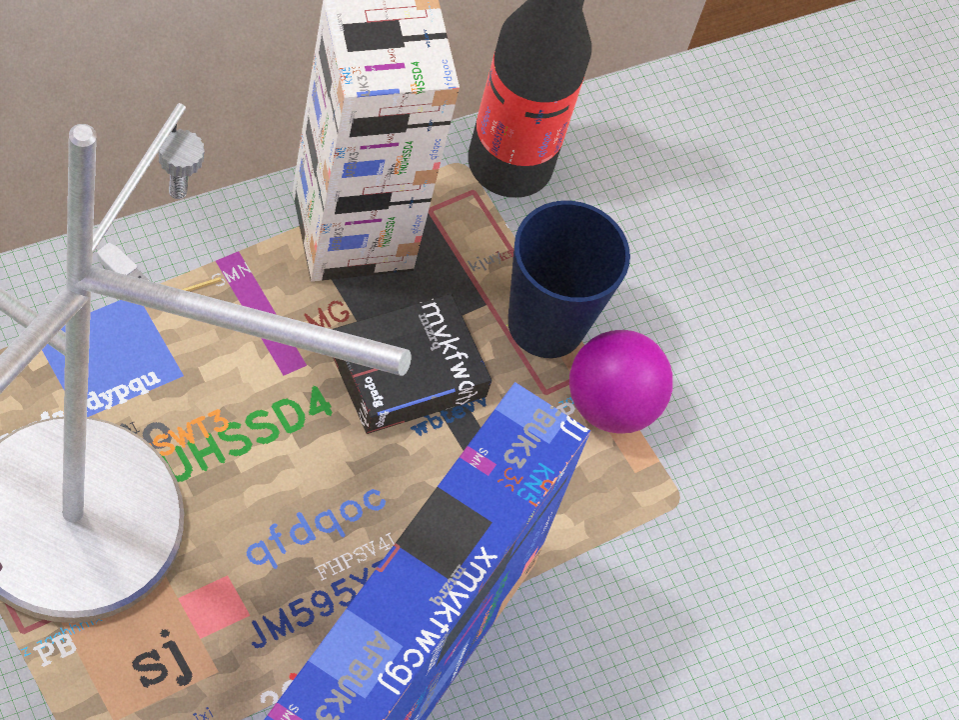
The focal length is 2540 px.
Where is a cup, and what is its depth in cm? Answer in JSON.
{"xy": [563, 266], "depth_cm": 166.6}
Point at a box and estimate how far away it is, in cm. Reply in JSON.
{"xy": [432, 371], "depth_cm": 162.3}
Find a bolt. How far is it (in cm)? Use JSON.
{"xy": [181, 160], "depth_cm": 133.7}
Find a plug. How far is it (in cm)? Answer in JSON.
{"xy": [118, 261], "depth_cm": 164.6}
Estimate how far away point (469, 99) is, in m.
2.489
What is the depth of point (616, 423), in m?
1.610
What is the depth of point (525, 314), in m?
1.625
